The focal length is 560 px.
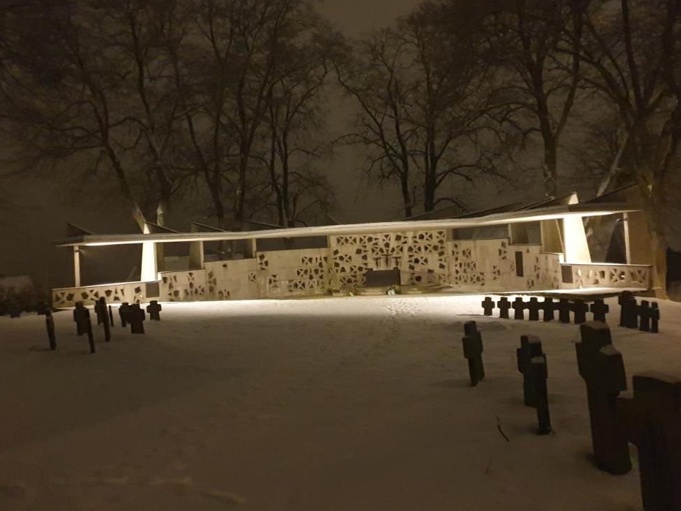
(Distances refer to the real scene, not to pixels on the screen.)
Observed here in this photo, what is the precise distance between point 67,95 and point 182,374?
18.9 feet

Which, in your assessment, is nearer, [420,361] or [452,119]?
[420,361]

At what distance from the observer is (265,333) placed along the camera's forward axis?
10590 mm

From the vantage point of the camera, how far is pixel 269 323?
12.0 meters

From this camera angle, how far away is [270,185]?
30035 mm

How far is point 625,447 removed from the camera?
3294 mm

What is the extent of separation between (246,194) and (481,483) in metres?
27.1

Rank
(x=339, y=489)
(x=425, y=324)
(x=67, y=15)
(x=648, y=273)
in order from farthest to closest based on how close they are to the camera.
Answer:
(x=648, y=273)
(x=425, y=324)
(x=67, y=15)
(x=339, y=489)

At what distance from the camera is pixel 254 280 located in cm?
2102

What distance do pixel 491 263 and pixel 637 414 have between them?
18502mm

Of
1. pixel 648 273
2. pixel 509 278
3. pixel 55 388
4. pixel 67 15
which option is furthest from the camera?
pixel 509 278

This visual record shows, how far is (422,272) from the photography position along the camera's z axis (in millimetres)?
21372

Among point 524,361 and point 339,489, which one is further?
point 524,361

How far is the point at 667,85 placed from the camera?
17204 mm

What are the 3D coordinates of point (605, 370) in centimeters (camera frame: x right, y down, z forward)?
(156, 67, 331)

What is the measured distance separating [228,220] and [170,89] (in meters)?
7.10

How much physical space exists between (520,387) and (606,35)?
673 inches

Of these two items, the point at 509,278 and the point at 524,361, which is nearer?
the point at 524,361

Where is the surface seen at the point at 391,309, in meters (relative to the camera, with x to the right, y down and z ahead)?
(1.28, 1.35, 14.18)

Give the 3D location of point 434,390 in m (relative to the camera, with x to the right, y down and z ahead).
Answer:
(0.97, 1.39, 5.83)

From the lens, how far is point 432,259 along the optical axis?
840 inches

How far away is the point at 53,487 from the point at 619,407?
365 centimetres

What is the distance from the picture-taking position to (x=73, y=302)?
17.8 meters
